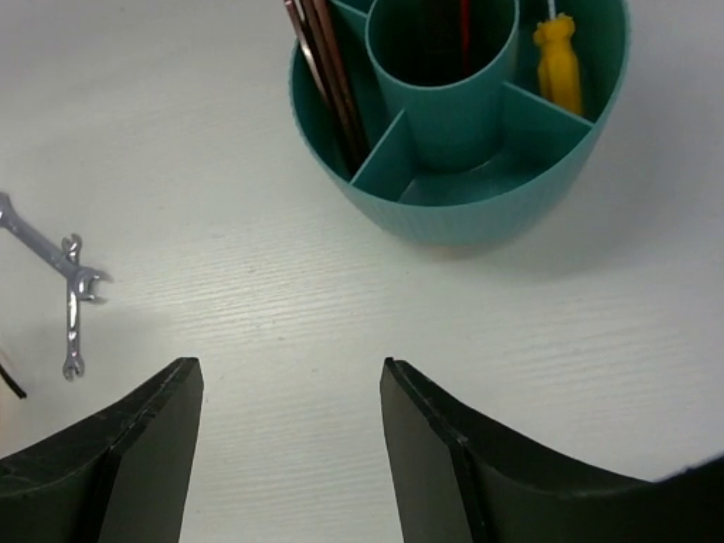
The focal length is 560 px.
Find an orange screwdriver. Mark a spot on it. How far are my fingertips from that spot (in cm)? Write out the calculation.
Where the fingertips would meet: pixel (288, 370), depth ≈ 14.9 cm
Orange screwdriver: pixel (556, 61), depth ≈ 25.7 cm
Ahead = object depth - fingertip depth = 25.7 - 14.9 = 10.8 cm
Right of the fingertips ≈ 12.4 cm
Down from the fingertips ≈ -12.8 cm
Straight-line distance = √(ahead² + right² + down²) = √(10.8² + 12.4² + (-12.8)²) = 20.8 cm
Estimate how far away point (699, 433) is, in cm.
26.9
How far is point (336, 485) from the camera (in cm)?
32.3
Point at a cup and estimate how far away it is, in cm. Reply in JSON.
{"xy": [464, 221], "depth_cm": 25.0}
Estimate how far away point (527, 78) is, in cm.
27.6
